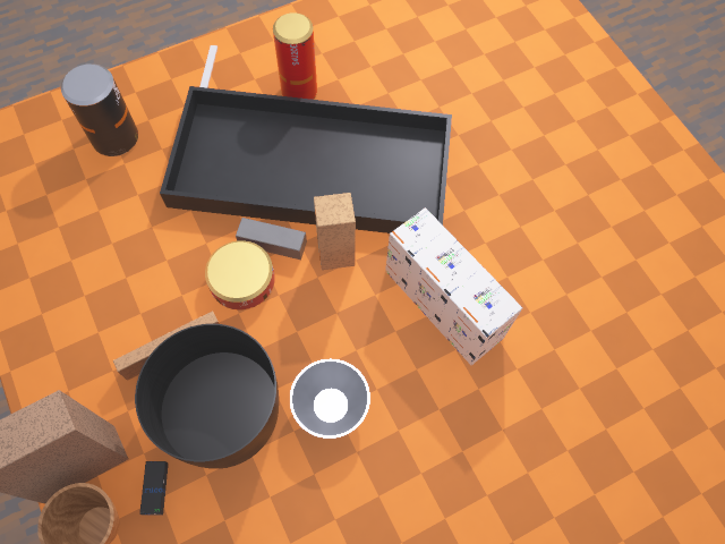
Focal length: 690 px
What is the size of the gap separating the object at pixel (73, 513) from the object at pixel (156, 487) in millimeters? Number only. 22
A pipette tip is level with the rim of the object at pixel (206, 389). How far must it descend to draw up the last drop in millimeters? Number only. 86
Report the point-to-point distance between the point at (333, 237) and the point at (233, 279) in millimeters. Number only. 140
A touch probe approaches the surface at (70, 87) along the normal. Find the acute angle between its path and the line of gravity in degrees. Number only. 1
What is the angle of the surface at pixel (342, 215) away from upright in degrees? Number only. 90
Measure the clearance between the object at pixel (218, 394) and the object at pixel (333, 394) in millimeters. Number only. 12
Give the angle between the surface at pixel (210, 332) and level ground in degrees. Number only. 88
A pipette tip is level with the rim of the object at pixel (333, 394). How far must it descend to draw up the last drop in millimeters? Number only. 38
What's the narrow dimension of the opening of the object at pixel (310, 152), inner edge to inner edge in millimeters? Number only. 165
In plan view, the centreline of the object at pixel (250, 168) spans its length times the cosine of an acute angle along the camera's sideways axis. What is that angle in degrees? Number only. 7
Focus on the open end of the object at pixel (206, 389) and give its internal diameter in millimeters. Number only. 148
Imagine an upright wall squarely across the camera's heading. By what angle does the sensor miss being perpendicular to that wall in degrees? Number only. 24
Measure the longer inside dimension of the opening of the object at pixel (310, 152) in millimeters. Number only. 361
